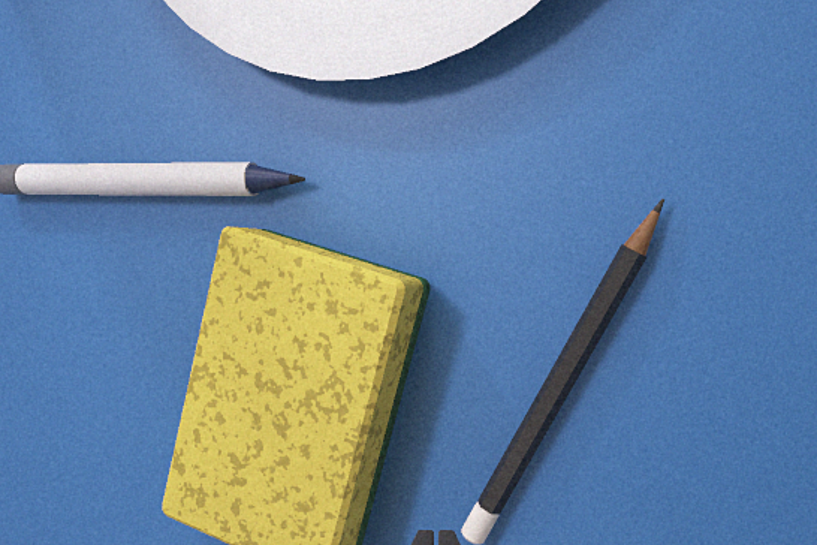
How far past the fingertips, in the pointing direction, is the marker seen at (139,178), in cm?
18.6 centimeters
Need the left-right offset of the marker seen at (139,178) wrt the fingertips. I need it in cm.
11.0 centimeters to the left
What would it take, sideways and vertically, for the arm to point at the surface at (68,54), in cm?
14.6 centimeters to the left and 4.9 centimeters up
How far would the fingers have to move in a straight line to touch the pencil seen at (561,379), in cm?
13.0 centimeters
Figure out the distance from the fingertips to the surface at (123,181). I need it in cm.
22.2 centimeters
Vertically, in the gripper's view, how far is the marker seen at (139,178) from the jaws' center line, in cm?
1.0 centimeters up
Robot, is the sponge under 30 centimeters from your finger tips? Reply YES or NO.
YES
